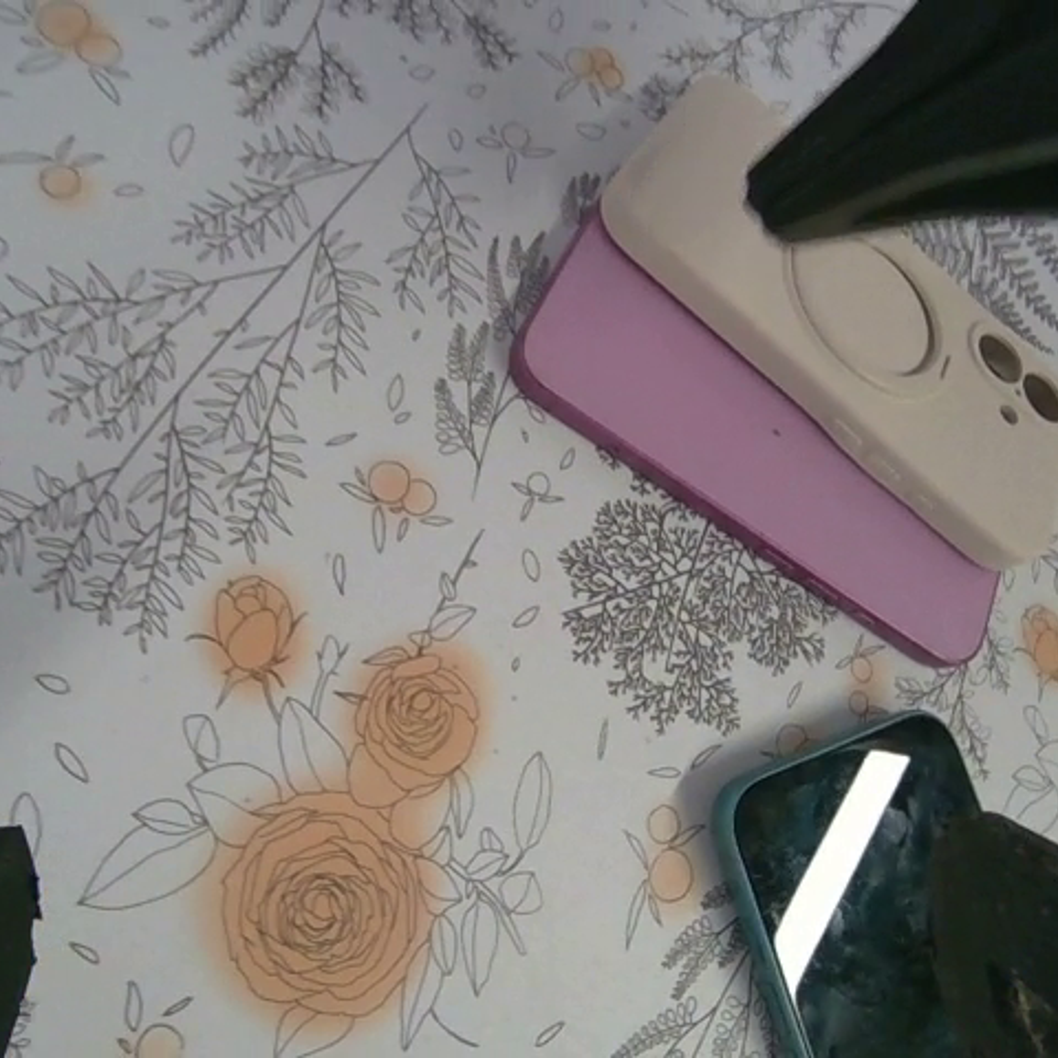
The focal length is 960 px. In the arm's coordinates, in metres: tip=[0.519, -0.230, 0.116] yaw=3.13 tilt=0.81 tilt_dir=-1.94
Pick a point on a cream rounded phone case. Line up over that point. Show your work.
Cream rounded phone case: pixel (931, 391)
Spot straight below the gripper: (301, 855)
Offset right in the image ~ 0.162 m
Offset up in the image ~ 0.115 m
Image right, in the arm's axes = (cos(yaw), sin(yaw)) = (cos(3.13), sin(3.13)) = (-1.000, 0.012)
Image up, in the arm's axes = (-sin(yaw), cos(yaw)) = (-0.012, -1.000)
Move = offset right * image right + offset up * image up = 0.162 * (-1.000, 0.012) + 0.115 * (-0.012, -1.000) = (-0.163, -0.113) m
Goal = tip + move = (0.519, -0.230) + (-0.163, -0.113) = (0.356, -0.343) m
Distance to move = sqrt((-0.163)**2 + (-0.113)**2) = 0.198 m
Lined up to begin with (within 0.02 m)? 0.198 >= 0.02, so no
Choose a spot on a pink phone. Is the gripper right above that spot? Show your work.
Pink phone: pixel (627, 364)
Spot straight below the gripper: (301, 855)
Offset right in the image ~ 0.076 m
Offset up in the image ~ 0.115 m
Image right, in the arm's axes = (cos(yaw), sin(yaw)) = (cos(3.13), sin(3.13)) = (-1.000, 0.012)
Image up, in the arm's axes = (-sin(yaw), cos(yaw)) = (-0.012, -1.000)
Move = offset right * image right + offset up * image up = 0.076 * (-1.000, 0.012) + 0.115 * (-0.012, -1.000) = (-0.077, -0.114) m
Goal = tip + move = (0.519, -0.230) + (-0.077, -0.114) = (0.442, -0.344) m
Distance to move = sqrt((-0.077)**2 + (-0.114)**2) = 0.138 m
Lined up (within 0.02 m)? 0.138 >= 0.02, so no
